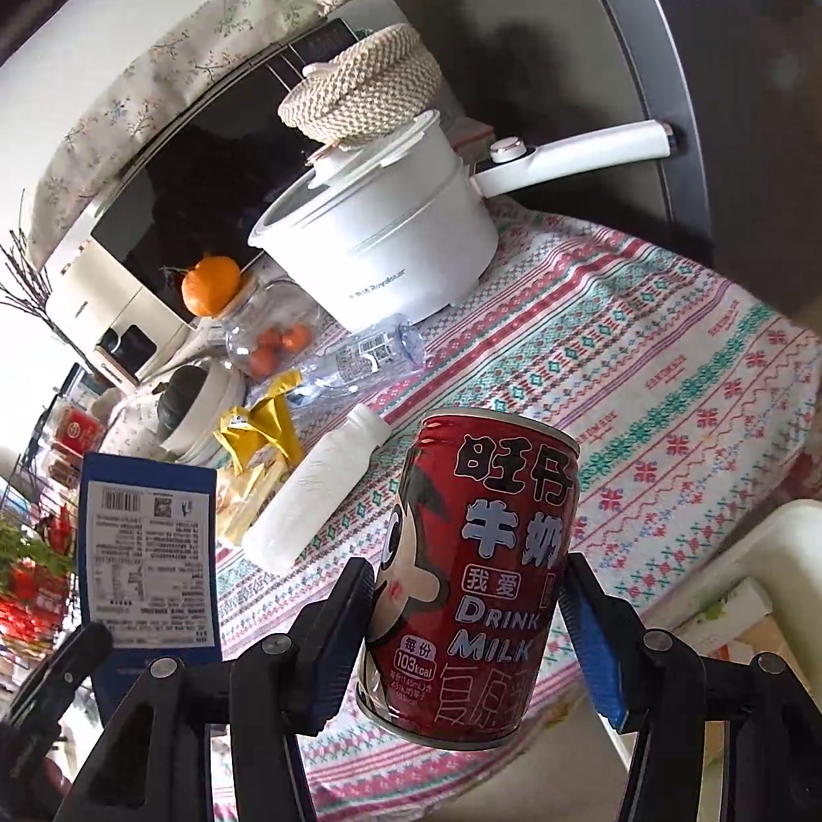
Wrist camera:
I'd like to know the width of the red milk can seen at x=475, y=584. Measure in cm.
4.6
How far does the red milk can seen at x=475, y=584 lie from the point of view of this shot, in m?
0.089
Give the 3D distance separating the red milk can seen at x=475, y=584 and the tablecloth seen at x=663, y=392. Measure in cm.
22.7
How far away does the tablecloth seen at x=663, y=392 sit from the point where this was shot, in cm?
25.6
